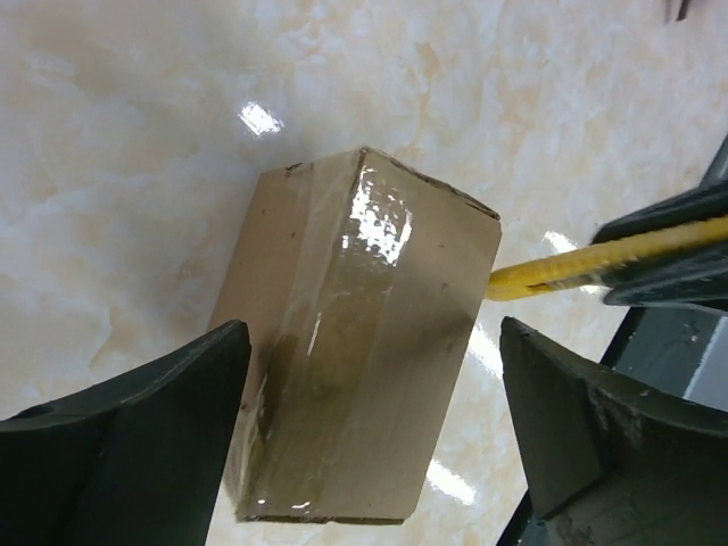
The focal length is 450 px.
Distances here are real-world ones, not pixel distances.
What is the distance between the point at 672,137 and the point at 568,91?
146 mm

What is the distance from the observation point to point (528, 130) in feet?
0.98

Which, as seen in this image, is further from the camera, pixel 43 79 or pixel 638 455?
pixel 43 79

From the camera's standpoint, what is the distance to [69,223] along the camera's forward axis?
178 millimetres

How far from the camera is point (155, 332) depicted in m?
0.20

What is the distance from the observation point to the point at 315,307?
12.5 cm

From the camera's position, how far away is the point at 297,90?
0.713 feet

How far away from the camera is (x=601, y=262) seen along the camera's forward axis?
0.14 meters

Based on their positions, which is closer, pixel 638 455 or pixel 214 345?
pixel 638 455

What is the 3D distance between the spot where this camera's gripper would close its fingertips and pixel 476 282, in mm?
39

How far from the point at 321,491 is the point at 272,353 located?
4.4cm

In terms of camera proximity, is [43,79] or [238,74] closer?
[43,79]

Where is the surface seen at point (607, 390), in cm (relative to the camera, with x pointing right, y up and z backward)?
(4.6, -2.3, -8.5)

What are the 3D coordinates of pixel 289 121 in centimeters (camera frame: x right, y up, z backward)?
(-3.9, 7.5, -21.7)

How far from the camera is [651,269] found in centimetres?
13.7

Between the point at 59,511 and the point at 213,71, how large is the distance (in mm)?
185

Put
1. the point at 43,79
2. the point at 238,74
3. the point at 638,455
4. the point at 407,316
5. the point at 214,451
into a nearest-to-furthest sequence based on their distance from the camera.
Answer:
1. the point at 638,455
2. the point at 214,451
3. the point at 407,316
4. the point at 43,79
5. the point at 238,74

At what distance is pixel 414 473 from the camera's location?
0.15 meters

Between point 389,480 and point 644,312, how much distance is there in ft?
1.14

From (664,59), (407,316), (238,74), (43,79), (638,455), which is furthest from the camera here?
(664,59)

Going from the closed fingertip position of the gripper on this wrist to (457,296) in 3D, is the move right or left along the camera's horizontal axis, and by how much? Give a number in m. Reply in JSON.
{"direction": "right", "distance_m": 0.029}

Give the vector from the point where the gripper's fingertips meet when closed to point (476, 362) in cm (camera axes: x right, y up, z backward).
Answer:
(7.1, -4.1, -15.0)

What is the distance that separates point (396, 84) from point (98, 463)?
0.23m

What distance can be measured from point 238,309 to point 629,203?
1.101ft

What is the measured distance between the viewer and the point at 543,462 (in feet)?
0.36

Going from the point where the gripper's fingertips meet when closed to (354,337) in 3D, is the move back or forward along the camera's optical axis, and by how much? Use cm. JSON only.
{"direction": "back", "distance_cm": 1.8}

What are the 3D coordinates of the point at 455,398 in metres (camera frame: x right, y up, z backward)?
(0.057, -0.083, -0.294)
